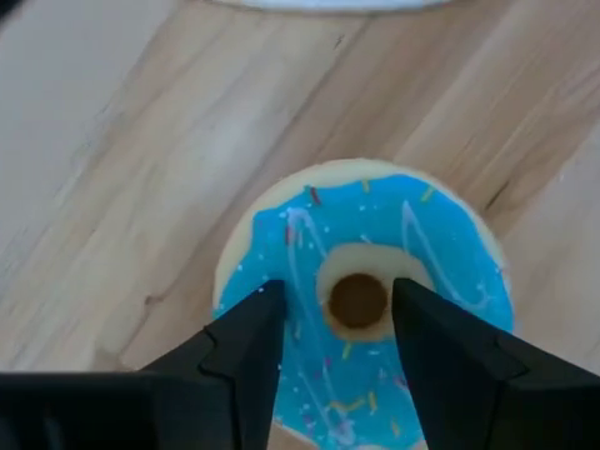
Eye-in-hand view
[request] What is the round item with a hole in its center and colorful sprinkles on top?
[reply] It appears to be a donut, possibly a toy one.
[request] Pick the farther one: point (541,120) or the blue-iced donut at (368,240).
[reply] point (541,120)
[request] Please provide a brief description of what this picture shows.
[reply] The picture shows a donut-shaped item with bright blue icing and colorful sprinkles on a wooden surface, with two black gripper fingers reaching over it and part of a pale object visible at the top edge.
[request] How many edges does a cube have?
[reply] A cube has twelve edges.
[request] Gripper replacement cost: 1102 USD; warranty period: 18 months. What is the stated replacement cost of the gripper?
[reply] The stated replacement cost of the gripper is 1102 USD.
